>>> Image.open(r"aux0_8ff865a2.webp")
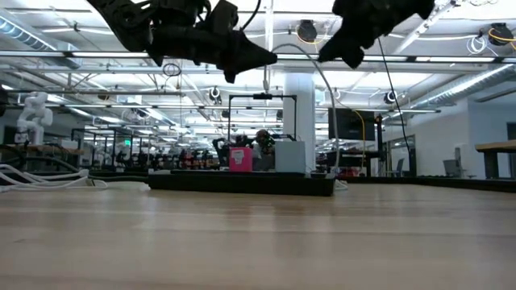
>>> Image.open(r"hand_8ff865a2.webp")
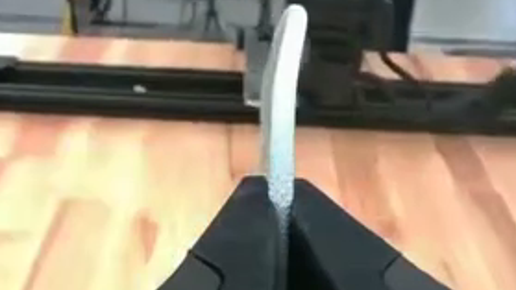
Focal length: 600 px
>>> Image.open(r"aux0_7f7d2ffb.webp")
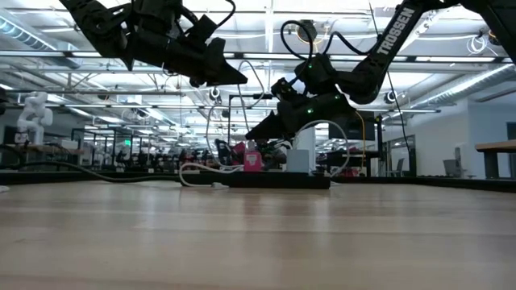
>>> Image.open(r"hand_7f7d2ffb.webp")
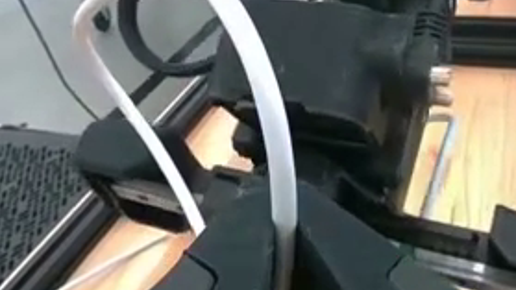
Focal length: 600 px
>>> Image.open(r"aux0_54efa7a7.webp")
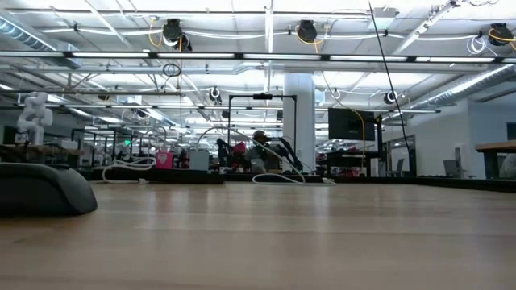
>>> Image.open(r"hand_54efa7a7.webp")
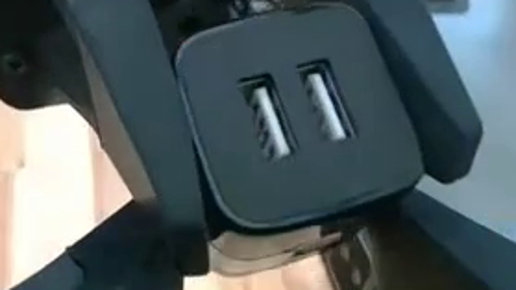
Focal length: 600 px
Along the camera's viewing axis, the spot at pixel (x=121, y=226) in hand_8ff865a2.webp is 44.1 centimetres out.
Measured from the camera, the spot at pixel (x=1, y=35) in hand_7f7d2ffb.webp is 280.3 centimetres away.
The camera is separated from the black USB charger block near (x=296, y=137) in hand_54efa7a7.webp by 8.3 centimetres.
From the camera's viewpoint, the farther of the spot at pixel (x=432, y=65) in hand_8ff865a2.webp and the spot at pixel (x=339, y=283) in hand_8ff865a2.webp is the spot at pixel (x=432, y=65) in hand_8ff865a2.webp.
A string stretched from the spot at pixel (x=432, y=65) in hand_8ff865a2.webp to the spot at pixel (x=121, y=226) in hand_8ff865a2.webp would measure 41.4 centimetres.
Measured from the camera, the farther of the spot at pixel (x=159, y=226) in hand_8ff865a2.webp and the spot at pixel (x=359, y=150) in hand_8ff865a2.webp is the spot at pixel (x=359, y=150) in hand_8ff865a2.webp.
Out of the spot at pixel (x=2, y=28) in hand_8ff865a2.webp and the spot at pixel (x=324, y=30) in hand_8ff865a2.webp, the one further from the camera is the spot at pixel (x=2, y=28) in hand_8ff865a2.webp.
